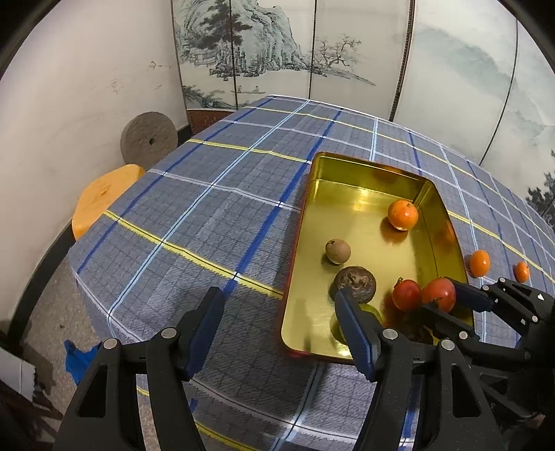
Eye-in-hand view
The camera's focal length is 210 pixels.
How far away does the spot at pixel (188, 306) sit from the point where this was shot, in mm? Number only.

183

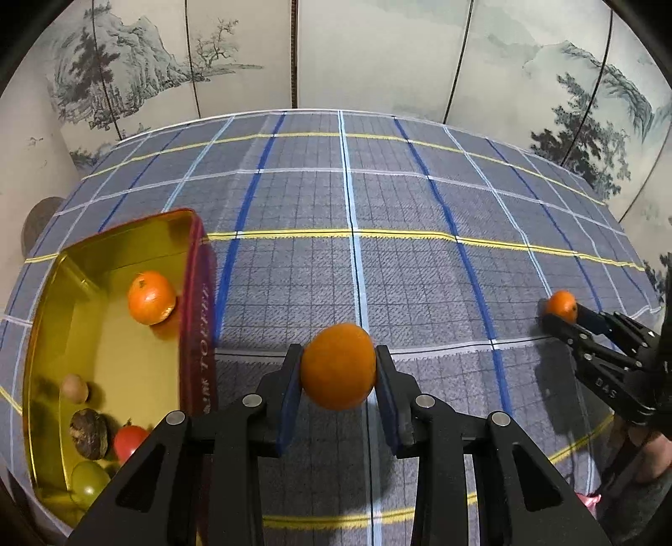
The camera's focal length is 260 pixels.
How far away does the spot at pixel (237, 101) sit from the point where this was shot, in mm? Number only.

708

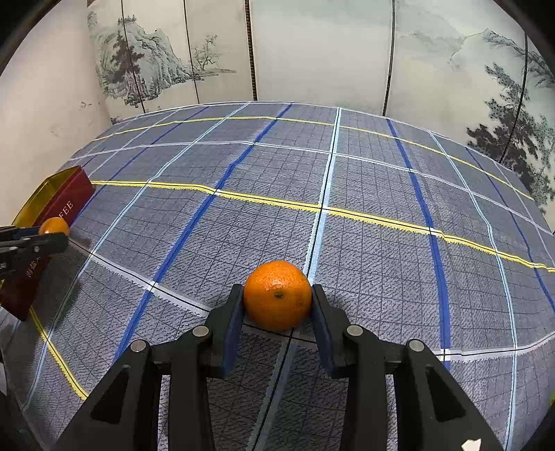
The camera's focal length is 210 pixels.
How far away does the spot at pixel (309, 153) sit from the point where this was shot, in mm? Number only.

245

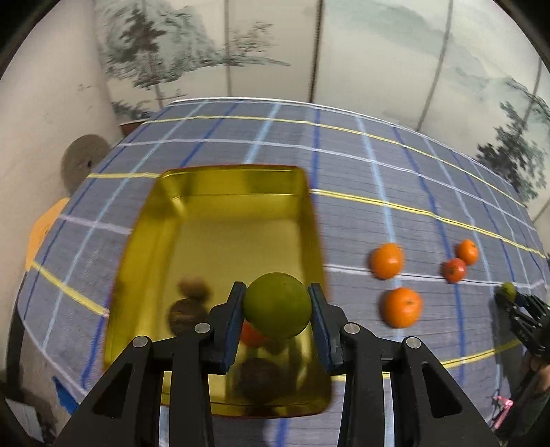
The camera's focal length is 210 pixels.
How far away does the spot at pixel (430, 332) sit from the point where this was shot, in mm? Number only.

166

